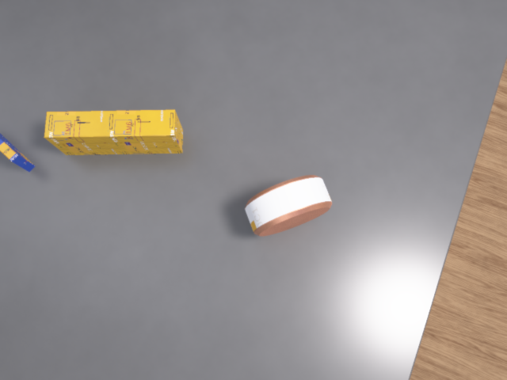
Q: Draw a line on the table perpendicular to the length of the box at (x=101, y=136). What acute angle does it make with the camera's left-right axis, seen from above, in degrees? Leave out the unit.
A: 89
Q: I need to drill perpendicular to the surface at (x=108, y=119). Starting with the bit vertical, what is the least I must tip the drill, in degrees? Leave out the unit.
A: 0
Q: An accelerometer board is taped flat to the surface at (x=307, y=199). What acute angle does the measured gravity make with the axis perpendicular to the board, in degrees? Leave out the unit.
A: 19
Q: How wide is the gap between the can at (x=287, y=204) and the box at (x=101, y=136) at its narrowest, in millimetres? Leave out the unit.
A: 101
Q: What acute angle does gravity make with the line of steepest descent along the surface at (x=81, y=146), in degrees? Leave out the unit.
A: 0
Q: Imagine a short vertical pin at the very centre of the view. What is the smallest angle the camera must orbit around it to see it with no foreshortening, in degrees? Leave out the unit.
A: 76
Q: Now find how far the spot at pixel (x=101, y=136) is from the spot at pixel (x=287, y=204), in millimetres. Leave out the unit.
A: 205
